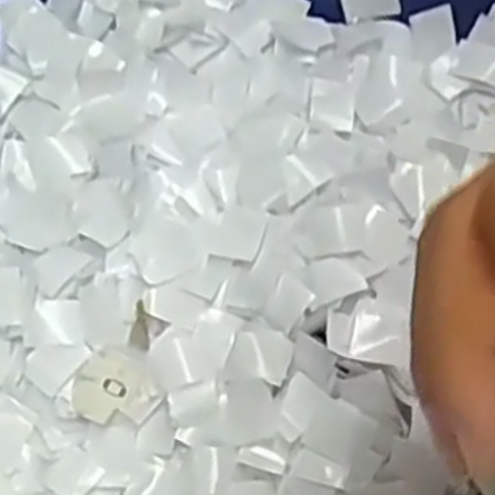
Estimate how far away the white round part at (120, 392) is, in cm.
28.1
